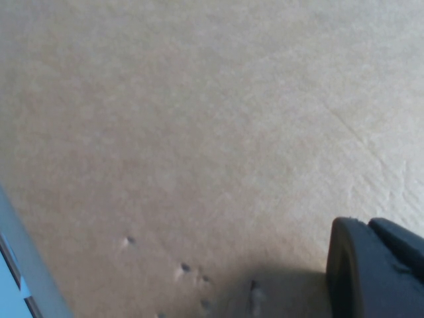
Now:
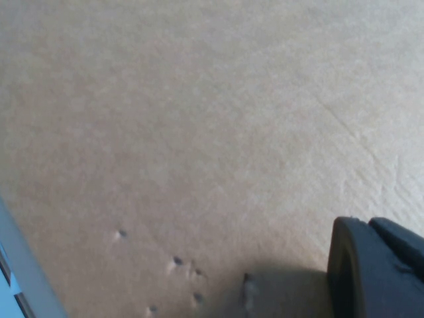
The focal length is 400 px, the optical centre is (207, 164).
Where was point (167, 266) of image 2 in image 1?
[174, 273]
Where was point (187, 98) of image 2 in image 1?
[195, 105]
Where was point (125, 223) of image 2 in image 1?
[133, 230]
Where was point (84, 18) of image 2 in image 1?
[93, 26]
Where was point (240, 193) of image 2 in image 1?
[247, 200]
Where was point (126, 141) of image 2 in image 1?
[135, 148]
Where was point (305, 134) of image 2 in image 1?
[312, 139]
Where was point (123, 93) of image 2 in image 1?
[131, 101]
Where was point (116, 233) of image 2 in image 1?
[124, 240]
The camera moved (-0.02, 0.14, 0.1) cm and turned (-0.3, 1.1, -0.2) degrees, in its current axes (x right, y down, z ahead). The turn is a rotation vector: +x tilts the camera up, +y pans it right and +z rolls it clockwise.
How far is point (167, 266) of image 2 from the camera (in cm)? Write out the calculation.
Same point in image 1: (174, 273)
Lens distortion: small
Corrected for the turn = (174, 273) rotated by (0.3, -1.1, 0.2) degrees = (166, 271)
Disparity in y = 271 - 266 = 5 px, too small to triangulate
Depth ≈ 11.1 cm
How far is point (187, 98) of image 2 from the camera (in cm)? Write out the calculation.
Same point in image 1: (195, 105)
Lens distortion: small
Corrected for the turn = (195, 105) rotated by (0.3, -1.1, 0.2) degrees = (188, 103)
Disparity in y = 103 - 98 = 5 px, too small to triangulate
Depth ≈ 14.6 cm
